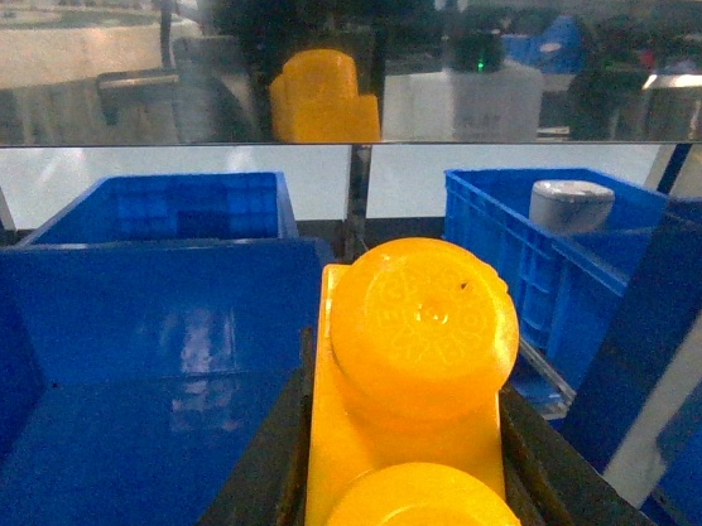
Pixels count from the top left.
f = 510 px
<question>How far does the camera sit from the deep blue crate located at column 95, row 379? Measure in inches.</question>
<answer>Approx. 22.8 in</answer>
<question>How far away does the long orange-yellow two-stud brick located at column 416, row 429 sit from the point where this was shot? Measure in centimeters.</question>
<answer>Approx. 7.3 cm</answer>
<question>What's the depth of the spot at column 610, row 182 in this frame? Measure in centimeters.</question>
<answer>Approx. 96.5 cm</answer>
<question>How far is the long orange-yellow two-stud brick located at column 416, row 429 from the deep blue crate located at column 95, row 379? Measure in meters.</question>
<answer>Approx. 0.603 m</answer>
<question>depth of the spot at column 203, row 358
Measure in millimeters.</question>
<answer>Approx. 593 mm</answer>
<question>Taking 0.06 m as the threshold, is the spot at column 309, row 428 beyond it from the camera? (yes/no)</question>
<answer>Yes</answer>
